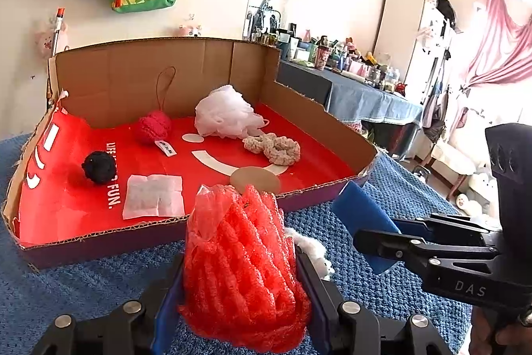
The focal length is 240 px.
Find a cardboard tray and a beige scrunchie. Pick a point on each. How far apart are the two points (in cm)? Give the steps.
Cardboard tray: pixel (111, 81), depth ≈ 29.7 cm
Beige scrunchie: pixel (282, 151), depth ≈ 30.9 cm
Gap across the image ≈ 27.0 cm
Depth gap = 30.9 - 29.7 = 1.2 cm
Distance = √(gap across the image² + depth gap²) = √(27.0² + 1.2²) = 27.0 cm
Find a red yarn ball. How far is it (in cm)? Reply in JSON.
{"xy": [153, 128], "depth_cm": 29.3}
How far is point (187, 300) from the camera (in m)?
0.093
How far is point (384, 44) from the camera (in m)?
1.567
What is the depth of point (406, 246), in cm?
12.9
